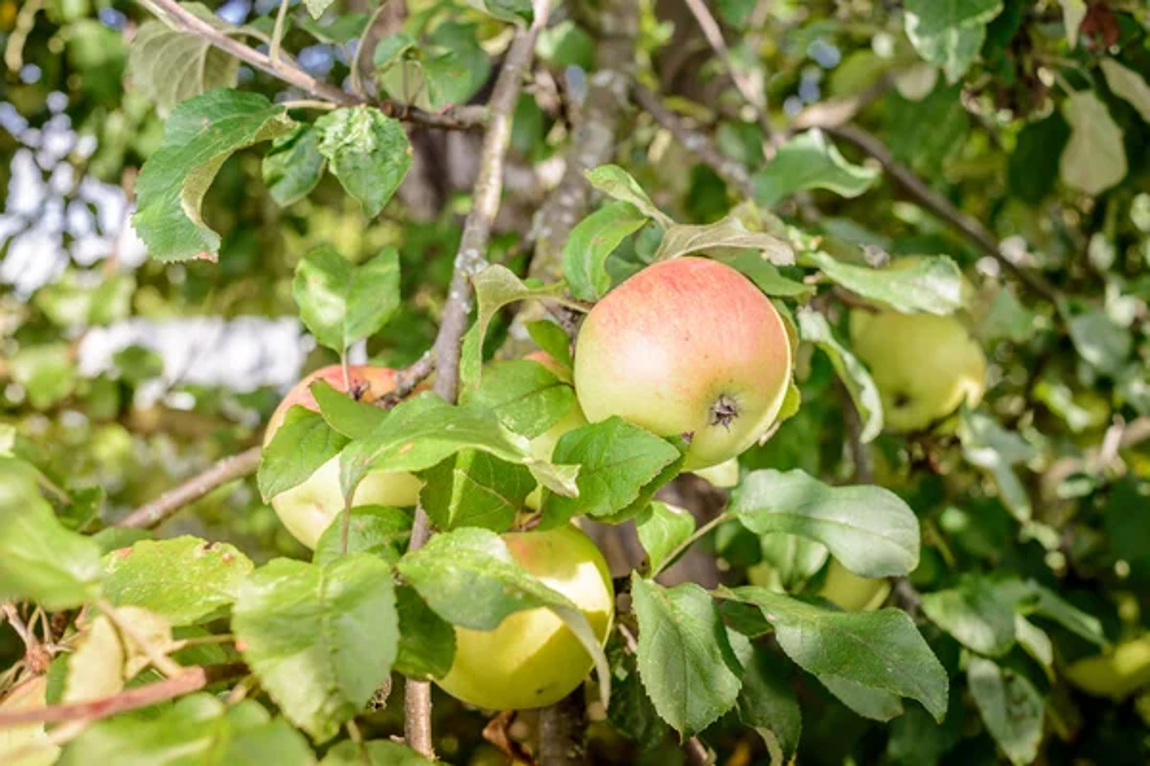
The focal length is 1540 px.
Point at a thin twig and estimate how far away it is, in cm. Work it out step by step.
Location: (940, 205)
Edges: (827, 125), (1057, 301)
Apparent size = √((1057 - 827)² + (301 - 125)²) = 290 px
Actual size ≈ 15.8 cm
Distance from the camera = focal length · actual size / apparent size = 1540 · 15.8 / 290 = 83.9 cm
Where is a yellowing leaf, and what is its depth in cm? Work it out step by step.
Location: (1091, 146)
Edges: (1083, 90), (1097, 192)
Apparent size = √((1097 - 1083)² + (192 - 90)²) = 103 px
Actual size ≈ 5.2 cm
Distance from the camera = focal length · actual size / apparent size = 1540 · 5.2 / 103 = 77.7 cm
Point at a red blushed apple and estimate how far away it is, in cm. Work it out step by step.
Location: (687, 359)
Edges: (581, 328), (786, 385)
Apparent size = √((786 - 581)² + (385 - 328)²) = 213 px
Actual size ≈ 6.7 cm
Distance from the camera = focal length · actual size / apparent size = 1540 · 6.7 / 213 = 48.4 cm
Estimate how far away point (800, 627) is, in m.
0.470
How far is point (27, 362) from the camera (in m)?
0.973
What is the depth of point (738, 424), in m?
0.492
